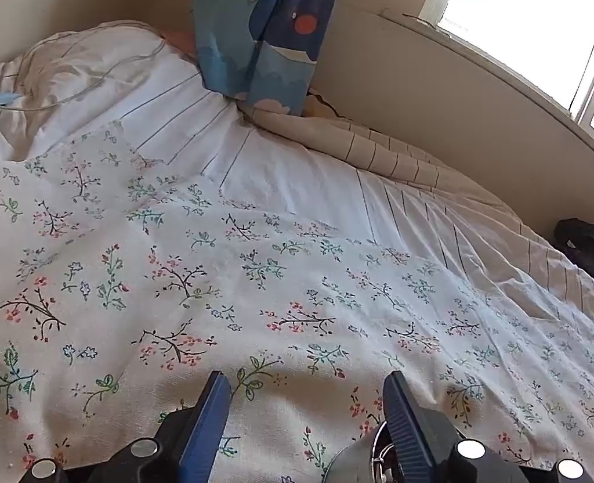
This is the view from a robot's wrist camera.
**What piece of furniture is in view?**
Bed

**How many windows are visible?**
One window

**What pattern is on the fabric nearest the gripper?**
Floral

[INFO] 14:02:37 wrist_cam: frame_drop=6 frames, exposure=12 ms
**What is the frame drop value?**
6 frames

**How far away does pixel (302, 180) sit from the point where this was shot? Answer in a sentence.**
In this image, the depth of pixel (302, 180) is roughly 62.3 cm.

